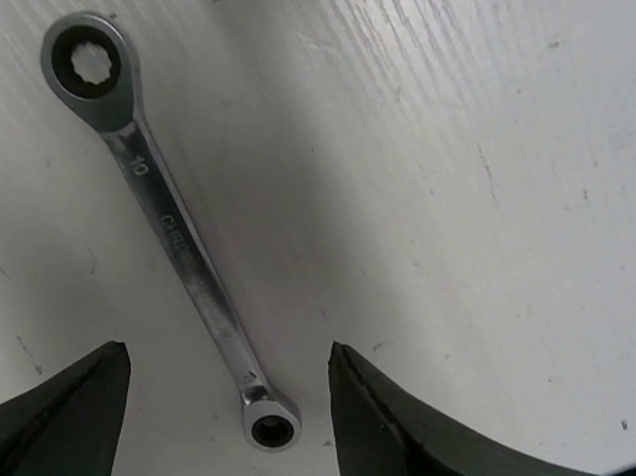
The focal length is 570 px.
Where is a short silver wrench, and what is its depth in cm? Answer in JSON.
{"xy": [170, 227], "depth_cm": 15.3}
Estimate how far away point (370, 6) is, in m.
0.130
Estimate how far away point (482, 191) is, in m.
0.150
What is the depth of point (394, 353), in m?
0.174
